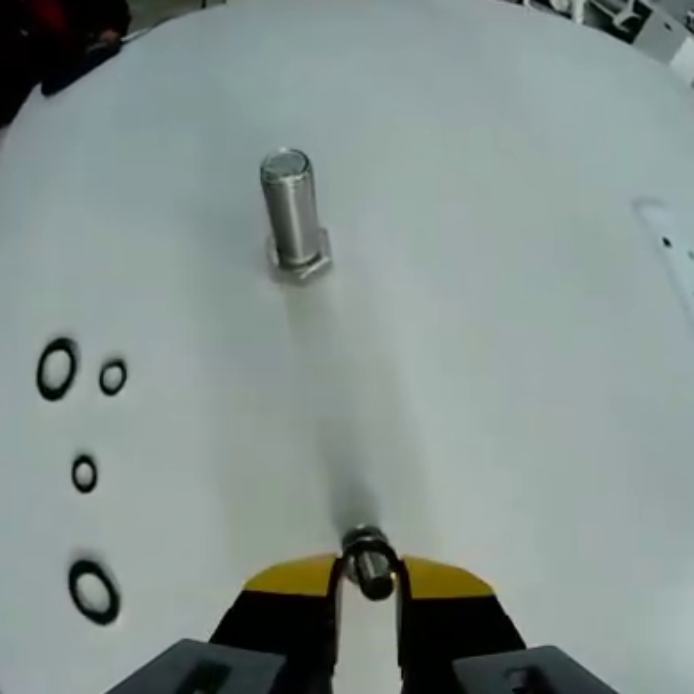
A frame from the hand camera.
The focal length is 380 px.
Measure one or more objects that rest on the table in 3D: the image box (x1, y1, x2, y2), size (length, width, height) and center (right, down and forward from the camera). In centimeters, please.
- large silver bolt: [260, 148, 332, 284], [2.5, 2.4, 6.6], [-2.0, -4.8, 15.0] cm

